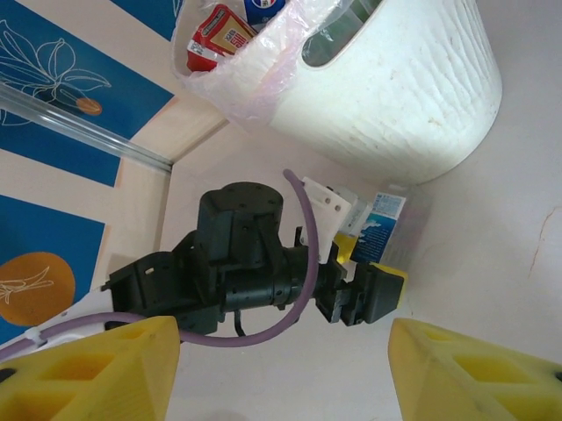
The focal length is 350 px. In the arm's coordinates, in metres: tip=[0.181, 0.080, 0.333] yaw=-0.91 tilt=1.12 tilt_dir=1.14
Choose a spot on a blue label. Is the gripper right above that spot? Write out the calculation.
Blue label: pixel (375, 234)
Where the gripper would land: (535, 366)
Gap right in the image ≈ -0.112 m
Gap up in the image ≈ 0.141 m
Image right, in the arm's axes = (cos(yaw), sin(yaw)) = (cos(-0.91), sin(-0.91)) = (0.614, -0.790)
Image up, in the arm's axes = (-sin(yaw), cos(yaw)) = (0.790, 0.614)
Move = gap right × image right + gap up × image up = -0.112 × (0.614, -0.790) + 0.141 × (0.790, 0.614) = (0.043, 0.175) m
Target = tip + move = (0.181, 0.080) + (0.043, 0.175) = (0.224, 0.255) m
Length of the move = √(0.043² + 0.175²) = 0.180 m
Lined up (within 0.02 m)? 0.180 ≥ 0.02, so no
